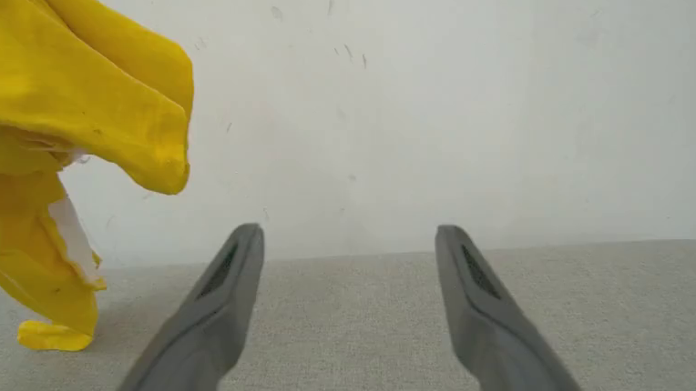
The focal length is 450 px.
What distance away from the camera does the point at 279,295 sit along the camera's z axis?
1.384 ft

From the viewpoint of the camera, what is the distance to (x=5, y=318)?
0.416 m

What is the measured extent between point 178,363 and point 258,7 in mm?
510

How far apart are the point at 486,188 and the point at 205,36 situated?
40.7 centimetres

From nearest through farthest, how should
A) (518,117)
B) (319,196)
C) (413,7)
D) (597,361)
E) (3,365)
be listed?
(597,361)
(3,365)
(413,7)
(518,117)
(319,196)

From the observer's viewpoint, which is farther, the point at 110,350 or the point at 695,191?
the point at 695,191

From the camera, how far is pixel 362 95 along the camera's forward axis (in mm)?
554

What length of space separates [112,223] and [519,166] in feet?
1.879

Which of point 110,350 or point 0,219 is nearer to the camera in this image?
point 0,219

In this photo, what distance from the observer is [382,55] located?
1.747ft

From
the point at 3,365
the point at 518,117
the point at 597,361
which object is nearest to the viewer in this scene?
the point at 597,361

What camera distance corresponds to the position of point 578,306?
1.235 ft

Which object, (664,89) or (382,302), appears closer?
(382,302)

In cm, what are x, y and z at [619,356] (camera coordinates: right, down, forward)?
(19.4, 11.6, 32.0)

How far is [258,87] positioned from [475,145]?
287 mm

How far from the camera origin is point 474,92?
550mm

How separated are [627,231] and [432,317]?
420 mm

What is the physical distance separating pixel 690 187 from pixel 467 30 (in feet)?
1.258

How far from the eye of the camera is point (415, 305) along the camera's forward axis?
388 mm

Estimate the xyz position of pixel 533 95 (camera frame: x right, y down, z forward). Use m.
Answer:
(0.230, -0.125, 0.549)

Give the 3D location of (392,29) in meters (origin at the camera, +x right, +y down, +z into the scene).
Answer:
(0.052, -0.195, 0.520)

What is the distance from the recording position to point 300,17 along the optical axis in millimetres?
517

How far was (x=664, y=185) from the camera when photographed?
597 mm
